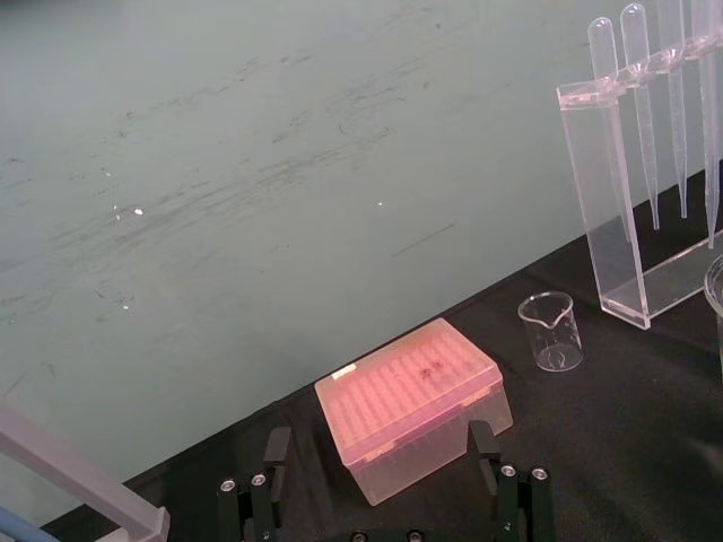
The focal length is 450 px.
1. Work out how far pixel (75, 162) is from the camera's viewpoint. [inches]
21.2 inches.
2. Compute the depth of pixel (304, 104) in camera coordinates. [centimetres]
Somewhere near 59.9 centimetres.
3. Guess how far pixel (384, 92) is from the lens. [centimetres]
Pixel (384, 92) sits about 62.7 centimetres away.
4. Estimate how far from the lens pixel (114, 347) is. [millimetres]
620 millimetres or so.
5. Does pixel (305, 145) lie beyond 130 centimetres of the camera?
No
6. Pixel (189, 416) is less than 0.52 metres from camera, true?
No
